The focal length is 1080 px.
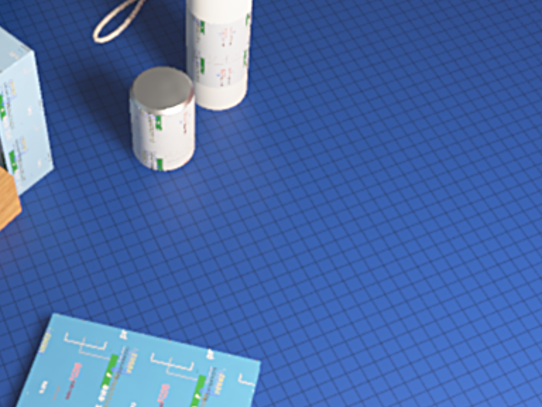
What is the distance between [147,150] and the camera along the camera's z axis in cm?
127.6

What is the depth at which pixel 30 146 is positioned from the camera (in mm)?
1231

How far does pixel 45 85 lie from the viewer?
1374 millimetres

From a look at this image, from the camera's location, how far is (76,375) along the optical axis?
1.123 m

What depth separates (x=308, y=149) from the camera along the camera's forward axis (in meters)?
1.339

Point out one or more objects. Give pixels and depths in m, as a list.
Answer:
- can (163, 118): 1.222 m
